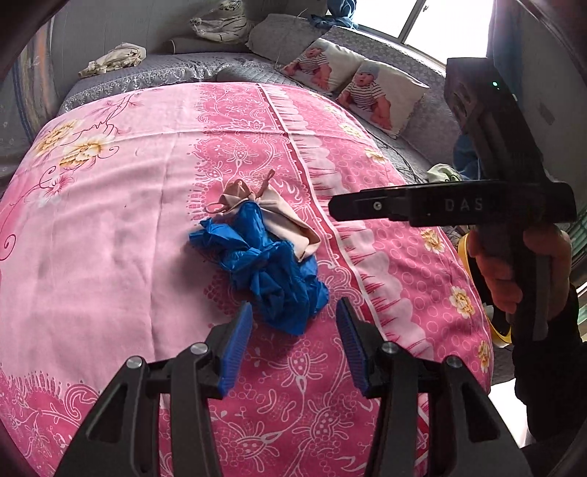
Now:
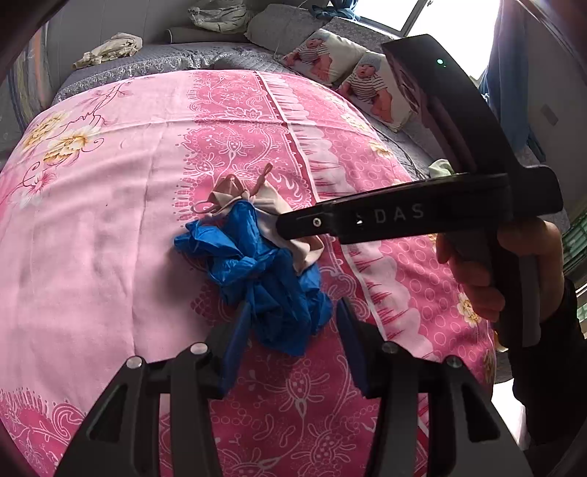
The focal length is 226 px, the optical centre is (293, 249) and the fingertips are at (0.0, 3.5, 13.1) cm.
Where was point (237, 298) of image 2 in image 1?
[244, 284]
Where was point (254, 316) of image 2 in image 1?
[259, 299]
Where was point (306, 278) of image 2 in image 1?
[304, 267]
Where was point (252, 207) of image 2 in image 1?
[258, 207]
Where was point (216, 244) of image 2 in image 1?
[227, 237]
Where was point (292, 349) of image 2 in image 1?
[293, 328]
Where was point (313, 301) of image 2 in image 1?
[311, 286]
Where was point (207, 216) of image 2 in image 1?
[218, 215]
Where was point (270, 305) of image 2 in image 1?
[273, 288]
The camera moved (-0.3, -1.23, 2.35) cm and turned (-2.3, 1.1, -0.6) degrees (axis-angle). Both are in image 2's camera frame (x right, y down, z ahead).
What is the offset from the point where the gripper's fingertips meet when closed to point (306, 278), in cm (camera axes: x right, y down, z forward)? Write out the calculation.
Same point in image 1: (304, 267)
Lens distortion: small
With the camera's turn undone = (304, 267) rotated by (2.3, -1.1, 0.6) degrees = (299, 258)
Disparity in y = 258 - 278 = -20 px
Pixels from centre = 258 - 249 = 9 px
Depth = (focal length * move down - pixels from centre * move ahead) / disparity = (226 * (-1.23) - 9 * 2.35) / (-20) = (-277.98 - 21.15) / (-20) = -299.13 / (-20) = 15.0 cm
Right of the camera = (x - centre x) * depth / focal length = (306 - 293) * 15.0 / 226 = 0.9 cm
Down from the camera = (y - centre y) * depth / focal length = (278 - 249) * 15.0 / 226 = 1.9 cm
Offset = (right, down, depth) - fingertips = (0.9, 1.9, 15.0) - (0.0, 3.5, 13.1) = (0.9, -1.6, 1.9) cm
Is that point where the fingertips would close? no
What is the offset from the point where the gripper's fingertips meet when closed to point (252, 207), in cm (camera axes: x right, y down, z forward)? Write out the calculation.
Same point in image 1: (258, 207)
Lens distortion: small
With the camera's turn undone = (258, 207) rotated by (2.3, -1.1, 0.6) degrees = (254, 197)
Disparity in y = 197 - 207 = -10 px
Pixels from centre = 197 - 249 = -52 px
Depth = (focal length * move down - pixels from centre * move ahead) / disparity = (226 * (-1.23) - (-52) * 2.35) / (-10) = (-277.98 - (-122.2)) / (-10) = -155.78 / (-10) = 15.6 cm
Right of the camera = (x - centre x) * depth / focal length = (252 - 293) * 15.6 / 226 = -2.8 cm
Down from the camera = (y - centre y) * depth / focal length = (207 - 249) * 15.6 / 226 = -2.9 cm
Offset = (right, down, depth) - fingertips = (-2.8, -2.9, 15.6) - (0.0, 3.5, 13.1) = (-2.8, -6.4, 2.5) cm
Is that point where the fingertips would close? no
